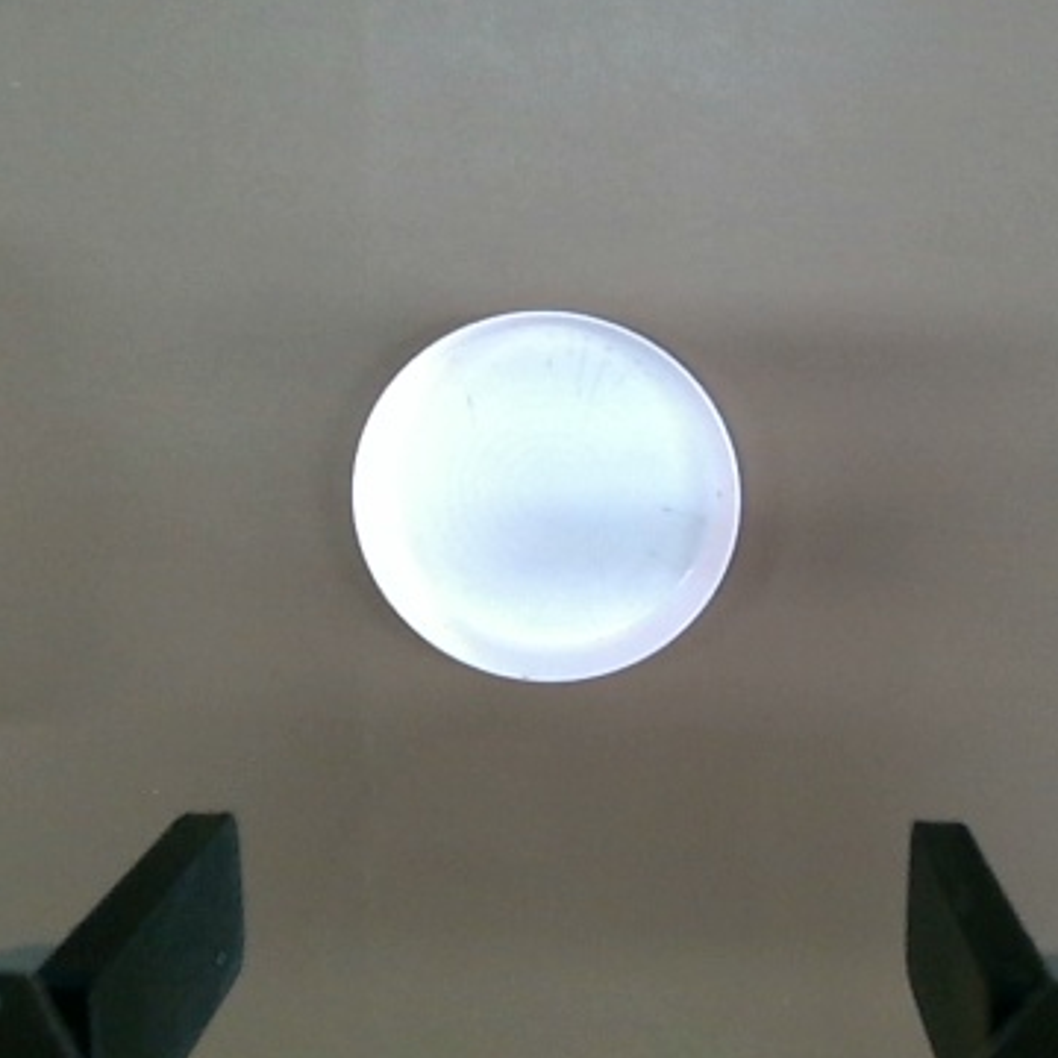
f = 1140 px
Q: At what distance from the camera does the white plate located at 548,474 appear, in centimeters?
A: 55.8 cm
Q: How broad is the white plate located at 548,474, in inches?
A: 7.3 in
